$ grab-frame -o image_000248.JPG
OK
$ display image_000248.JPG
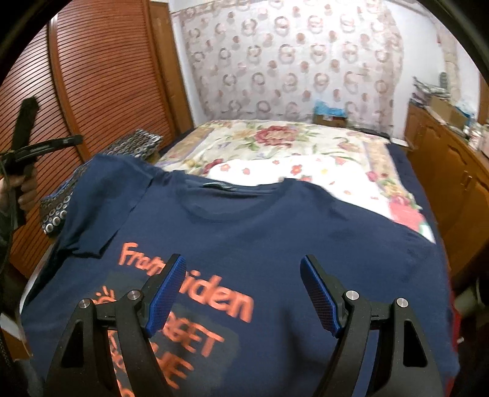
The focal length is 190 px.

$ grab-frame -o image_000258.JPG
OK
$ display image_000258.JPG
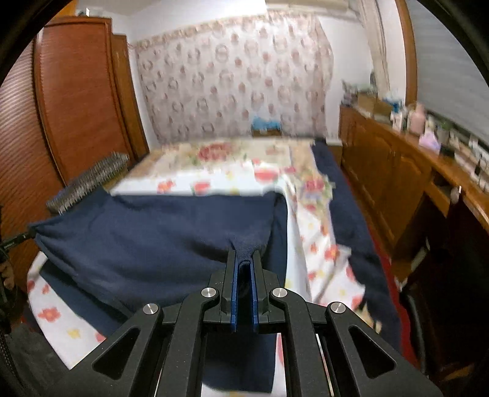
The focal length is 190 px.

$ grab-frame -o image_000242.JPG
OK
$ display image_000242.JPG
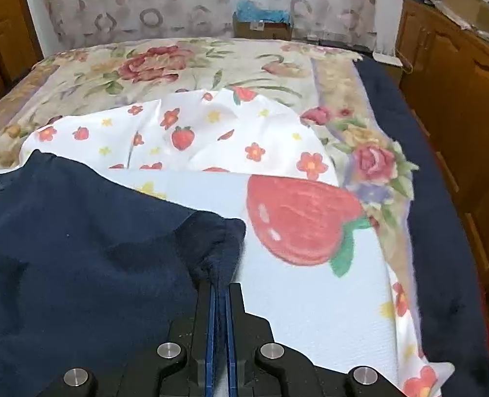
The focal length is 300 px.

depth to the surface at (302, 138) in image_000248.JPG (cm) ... 101.4
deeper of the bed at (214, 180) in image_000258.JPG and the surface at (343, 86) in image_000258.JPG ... surface at (343, 86) in image_000258.JPG
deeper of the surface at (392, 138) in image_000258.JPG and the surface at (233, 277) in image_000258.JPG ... surface at (392, 138) in image_000258.JPG
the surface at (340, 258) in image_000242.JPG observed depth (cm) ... 15.1
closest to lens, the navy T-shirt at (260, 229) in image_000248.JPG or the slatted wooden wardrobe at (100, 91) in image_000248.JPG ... navy T-shirt
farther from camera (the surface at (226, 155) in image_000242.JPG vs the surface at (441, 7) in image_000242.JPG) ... surface at (441, 7) in image_000242.JPG
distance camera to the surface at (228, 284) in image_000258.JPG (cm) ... 8.3
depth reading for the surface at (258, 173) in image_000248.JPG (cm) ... 67.7
